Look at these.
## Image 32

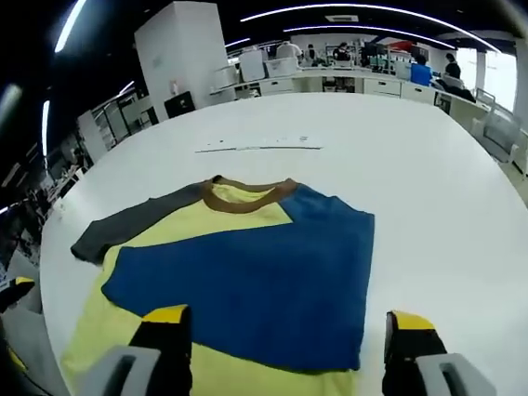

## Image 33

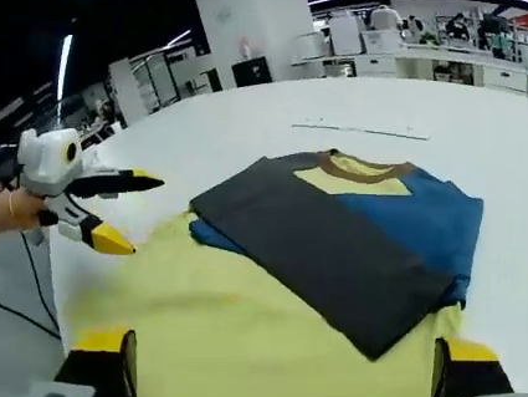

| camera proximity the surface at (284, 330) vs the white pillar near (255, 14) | the surface at (284, 330) |
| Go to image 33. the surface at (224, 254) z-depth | 27 centimeters |
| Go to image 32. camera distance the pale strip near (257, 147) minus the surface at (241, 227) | 17 centimeters |
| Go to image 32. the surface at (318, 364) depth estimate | 9 centimeters |
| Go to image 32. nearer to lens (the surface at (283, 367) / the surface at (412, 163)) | the surface at (283, 367) |
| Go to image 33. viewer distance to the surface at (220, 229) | 30 centimeters |
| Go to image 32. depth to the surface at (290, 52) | 314 centimeters |
